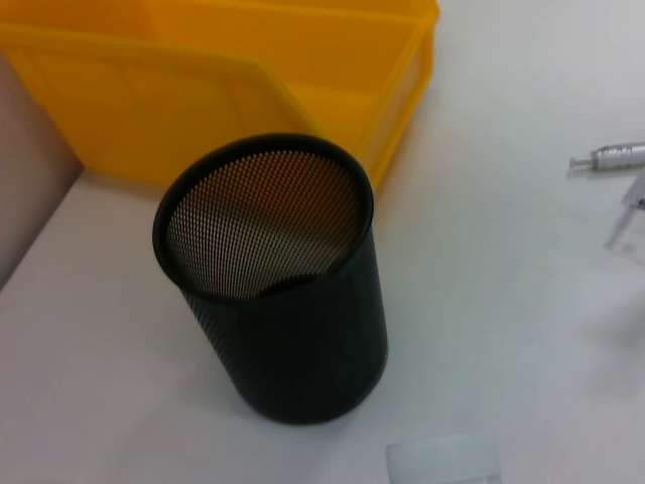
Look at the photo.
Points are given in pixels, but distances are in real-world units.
How far do you reckon the spot at pixel <627, 159> is from the spot at pixel <185, 296>? No need to be exact. Say it as you would aloud.
Answer: two hundred fifty-eight millimetres
I'd like the distance from the camera to the spot at pixel <358, 326>. No need to be exact. Say it as you would aloud.
Answer: two hundred forty-four millimetres
Distance of the spot at pixel <565, 421> from the lens? No need to be exact. Say it as you would aloud.
Answer: two hundred sixty-five millimetres
Is the camera closer to the spot at pixel <319, 102> than to the spot at pixel <627, 159>?
Answer: no
Tell me the distance from the viewpoint to the spot at pixel <396, 275>. No need to be exact. Say it as you would aloud.
Answer: three hundred twenty-eight millimetres
